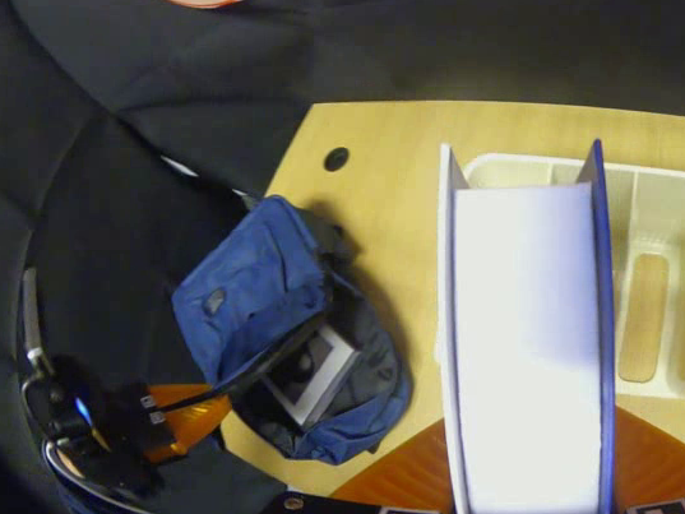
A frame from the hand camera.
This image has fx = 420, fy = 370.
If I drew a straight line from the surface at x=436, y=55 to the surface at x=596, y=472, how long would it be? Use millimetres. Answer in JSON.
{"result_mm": 537}

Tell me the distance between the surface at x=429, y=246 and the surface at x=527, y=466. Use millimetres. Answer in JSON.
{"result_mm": 512}

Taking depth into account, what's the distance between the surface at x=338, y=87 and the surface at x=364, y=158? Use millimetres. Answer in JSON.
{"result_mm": 152}

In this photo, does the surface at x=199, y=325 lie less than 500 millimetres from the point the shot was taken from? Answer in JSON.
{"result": false}

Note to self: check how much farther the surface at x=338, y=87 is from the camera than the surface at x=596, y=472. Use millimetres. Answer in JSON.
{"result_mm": 589}

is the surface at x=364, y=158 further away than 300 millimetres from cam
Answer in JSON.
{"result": true}

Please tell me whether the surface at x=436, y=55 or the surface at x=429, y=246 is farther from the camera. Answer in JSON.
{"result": "surface at x=429, y=246"}

